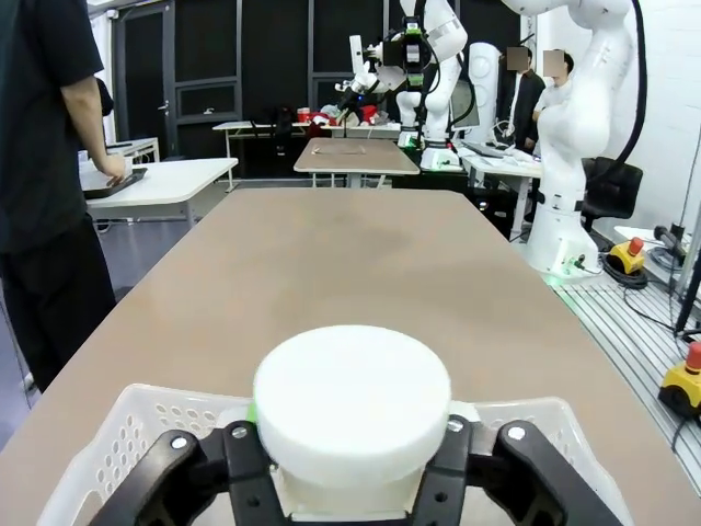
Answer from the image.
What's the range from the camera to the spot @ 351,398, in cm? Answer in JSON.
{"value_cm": 9.3}
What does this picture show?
A black gripper holds a round white object over a white plastic basket on a brown table, with white robot arms, desks and people in the room beyond.
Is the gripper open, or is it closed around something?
The gripper's jaws are closed around a round white object.
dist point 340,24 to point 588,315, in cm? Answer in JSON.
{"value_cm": 419.2}
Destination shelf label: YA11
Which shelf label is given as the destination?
The destination shelf label is YA11.
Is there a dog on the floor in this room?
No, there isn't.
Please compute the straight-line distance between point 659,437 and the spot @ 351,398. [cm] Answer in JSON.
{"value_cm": 34.8}
